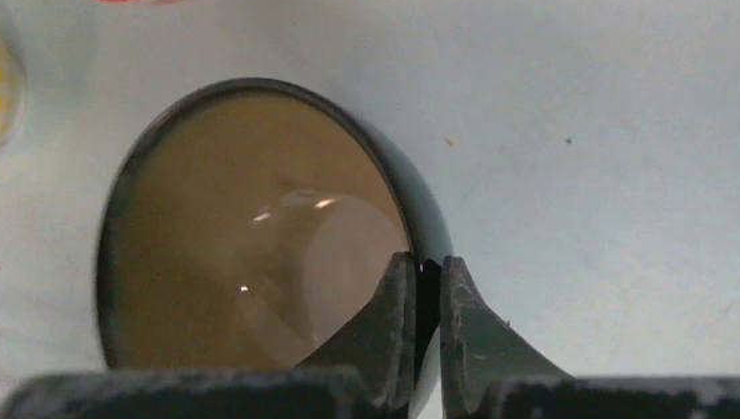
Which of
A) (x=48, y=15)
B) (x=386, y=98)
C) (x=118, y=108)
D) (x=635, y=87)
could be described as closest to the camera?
(x=635, y=87)

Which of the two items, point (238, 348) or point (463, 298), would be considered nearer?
point (463, 298)

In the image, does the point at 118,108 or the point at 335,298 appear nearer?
the point at 335,298

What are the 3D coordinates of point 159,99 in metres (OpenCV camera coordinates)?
(-0.099, -0.052, 0.285)

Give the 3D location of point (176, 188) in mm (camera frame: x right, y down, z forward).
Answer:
(-59, -7, 187)

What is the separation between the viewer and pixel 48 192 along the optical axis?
0.331 meters

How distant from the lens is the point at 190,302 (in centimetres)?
19.7

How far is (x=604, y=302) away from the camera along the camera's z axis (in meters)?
0.177

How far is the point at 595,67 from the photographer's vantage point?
0.178m

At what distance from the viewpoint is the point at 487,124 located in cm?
19.8

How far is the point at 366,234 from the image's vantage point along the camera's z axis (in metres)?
0.192

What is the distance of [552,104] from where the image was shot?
18.6 centimetres

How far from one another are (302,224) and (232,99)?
5.0 cm

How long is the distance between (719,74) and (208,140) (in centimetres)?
15.6

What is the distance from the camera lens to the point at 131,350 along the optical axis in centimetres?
18.7

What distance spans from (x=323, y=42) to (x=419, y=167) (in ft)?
0.224

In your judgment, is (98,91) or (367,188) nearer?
(367,188)

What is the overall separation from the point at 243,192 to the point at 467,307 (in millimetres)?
109

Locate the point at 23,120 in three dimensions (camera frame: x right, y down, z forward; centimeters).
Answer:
(-19.1, -5.0, 34.2)

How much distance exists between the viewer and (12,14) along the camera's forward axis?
0.348 meters

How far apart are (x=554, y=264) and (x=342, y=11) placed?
0.424 ft

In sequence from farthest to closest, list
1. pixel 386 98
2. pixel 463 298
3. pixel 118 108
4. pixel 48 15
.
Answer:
pixel 48 15
pixel 118 108
pixel 386 98
pixel 463 298
